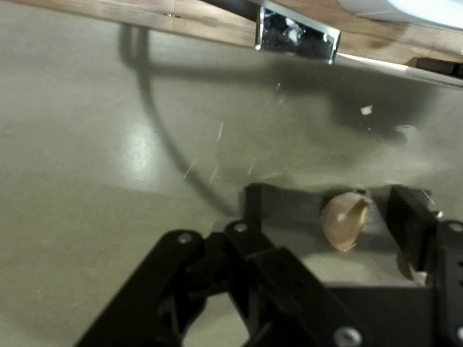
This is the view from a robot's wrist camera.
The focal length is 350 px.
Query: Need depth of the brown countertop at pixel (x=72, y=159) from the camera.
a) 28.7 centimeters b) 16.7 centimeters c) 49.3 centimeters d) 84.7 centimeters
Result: b)
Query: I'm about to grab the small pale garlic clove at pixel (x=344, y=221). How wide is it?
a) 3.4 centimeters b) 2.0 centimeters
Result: b)
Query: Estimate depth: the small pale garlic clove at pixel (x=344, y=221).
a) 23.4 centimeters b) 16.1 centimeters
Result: b)
